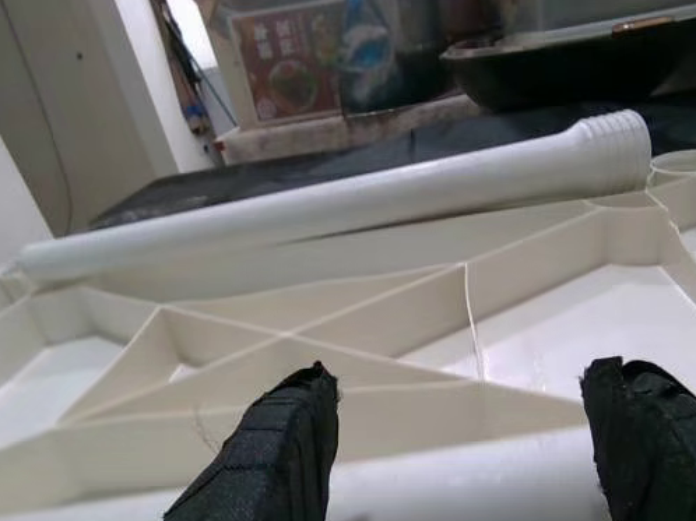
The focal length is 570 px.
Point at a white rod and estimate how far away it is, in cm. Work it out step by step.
Position in the image: (601, 155)
Endpoints: (15, 262), (650, 146)
Span in the image = √((650 - 15)² + (262 - 146)²) = 646 px
Actual span ≈ 39.8 cm
Distance from the camera = focal length × actual span / span in the image = 570 × 39.8 / 646 = 35.1 cm
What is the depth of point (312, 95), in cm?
105.8
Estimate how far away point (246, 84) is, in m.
1.057
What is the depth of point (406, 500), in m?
0.140
